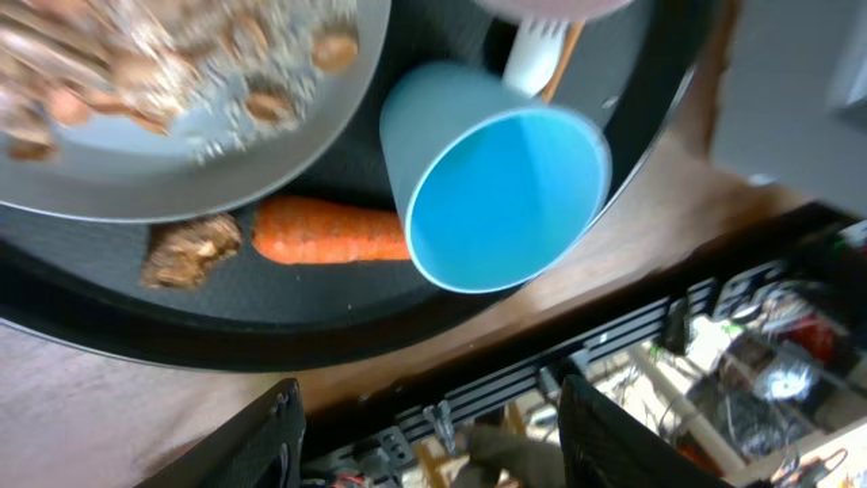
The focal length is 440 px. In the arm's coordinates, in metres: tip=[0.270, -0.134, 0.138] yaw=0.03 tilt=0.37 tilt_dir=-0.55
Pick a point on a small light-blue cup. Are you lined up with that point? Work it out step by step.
Small light-blue cup: at (497, 160)
Spot straight below the gripper: (336, 133)
Error right in the image ≈ 0.065 m
Error up in the image ≈ -0.005 m
Image right, in the arm's axes = (cos(yaw), sin(yaw)) = (cos(0.03), sin(0.03)) = (1.000, 0.030)
Image up, in the arm's axes = (-sin(yaw), cos(yaw)) = (-0.030, 1.000)
Move = error right × image right + error up × image up = 0.065 × (1.000, 0.030) + (-0.005) × (-0.030, 1.000) = (0.065, -0.003) m
Goal = tip + move = (0.270, -0.134) + (0.065, -0.003) = (0.335, -0.137) m
Length of the move = √(0.065² + (-0.003)²) = 0.065 m
Lined up (within 0.02 m)? 0.065 ≥ 0.02, so no
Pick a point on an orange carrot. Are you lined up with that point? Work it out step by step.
Orange carrot: at (312, 231)
Spot straight below the gripper: (336, 133)
Error right in the image ≈ -0.020 m
Error up in the image ≈ -0.032 m
Image right, in the arm's axes = (cos(yaw), sin(yaw)) = (cos(0.03), sin(0.03)) = (1.000, 0.030)
Image up, in the arm's axes = (-sin(yaw), cos(yaw)) = (-0.030, 1.000)
Move = error right × image right + error up × image up = -0.020 × (1.000, 0.030) + (-0.032) × (-0.030, 1.000) = (-0.019, -0.033) m
Goal = tip + move = (0.270, -0.134) + (-0.019, -0.033) = (0.251, -0.167) m
Length of the move = √((-0.019)² + (-0.033)²) = 0.038 m
Lined up (within 0.02 m)? 0.038 ≥ 0.02, so no
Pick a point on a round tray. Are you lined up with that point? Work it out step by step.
Round tray: at (275, 317)
Spot straight below the gripper: (336, 133)
Error right in the image ≈ -0.051 m
Error up in the image ≈ -0.113 m
Image right, in the arm's axes = (cos(yaw), sin(yaw)) = (cos(0.03), sin(0.03)) = (1.000, 0.030)
Image up, in the arm's axes = (-sin(yaw), cos(yaw)) = (-0.030, 1.000)
Move = error right × image right + error up × image up = -0.051 × (1.000, 0.030) + (-0.113) × (-0.030, 1.000) = (-0.048, -0.115) m
Goal = tip + move = (0.270, -0.134) + (-0.048, -0.115) = (0.222, -0.249) m
Length of the move = √((-0.048)² + (-0.115)²) = 0.125 m
Lined up (within 0.02 m)? 0.125 ≥ 0.02, so no
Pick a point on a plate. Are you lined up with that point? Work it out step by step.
Plate: at (125, 176)
Spot straight below the gripper: (336, 133)
Error right in the image ≈ -0.089 m
Error up in the image ≈ -0.003 m
Image right, in the arm's axes = (cos(yaw), sin(yaw)) = (cos(0.03), sin(0.03)) = (1.000, 0.030)
Image up, in the arm's axes = (-sin(yaw), cos(yaw)) = (-0.030, 1.000)
Move = error right × image right + error up × image up = -0.089 × (1.000, 0.030) + (-0.003) × (-0.030, 1.000) = (-0.089, -0.006) m
Goal = tip + move = (0.270, -0.134) + (-0.089, -0.006) = (0.181, -0.140) m
Length of the move = √((-0.089)² + (-0.006)²) = 0.089 m
Lined up (within 0.02 m)? 0.089 ≥ 0.02, so no
